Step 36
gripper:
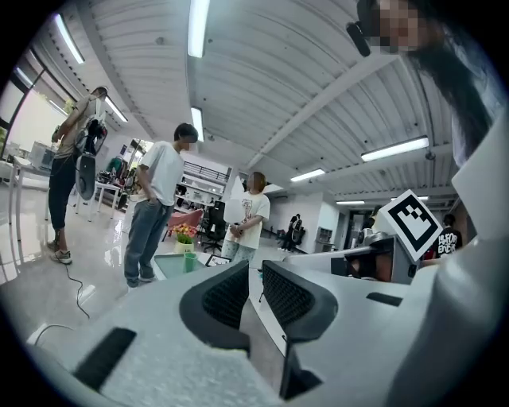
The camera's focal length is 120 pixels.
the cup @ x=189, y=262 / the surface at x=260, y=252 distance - 11.1 feet
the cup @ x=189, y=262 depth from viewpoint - 1.5 feet
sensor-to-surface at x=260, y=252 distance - 11.7 feet
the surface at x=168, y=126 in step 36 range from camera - 8.9 feet
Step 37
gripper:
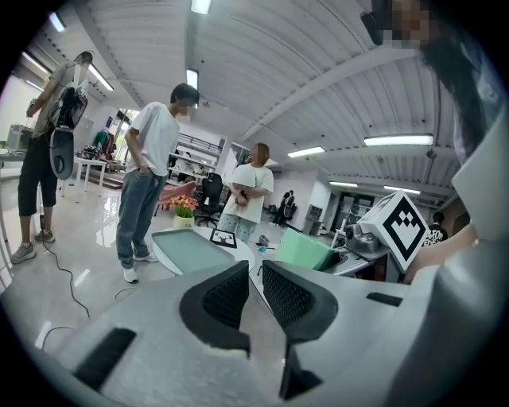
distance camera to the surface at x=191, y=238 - 1.8 feet
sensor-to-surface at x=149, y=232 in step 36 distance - 2.7 feet
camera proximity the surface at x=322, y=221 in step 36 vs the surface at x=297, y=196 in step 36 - the surface at x=322, y=221 in step 36
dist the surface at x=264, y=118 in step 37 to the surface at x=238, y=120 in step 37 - 3.0 feet
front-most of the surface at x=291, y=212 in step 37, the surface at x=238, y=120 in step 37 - the surface at x=238, y=120 in step 37
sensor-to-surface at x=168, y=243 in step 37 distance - 1.4 feet
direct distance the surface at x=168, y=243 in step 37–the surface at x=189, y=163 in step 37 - 11.2 feet
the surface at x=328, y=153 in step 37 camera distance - 10.2 feet
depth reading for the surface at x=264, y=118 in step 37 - 8.3 feet
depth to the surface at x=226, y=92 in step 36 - 5.2 feet
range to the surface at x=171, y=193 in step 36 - 3.2 feet
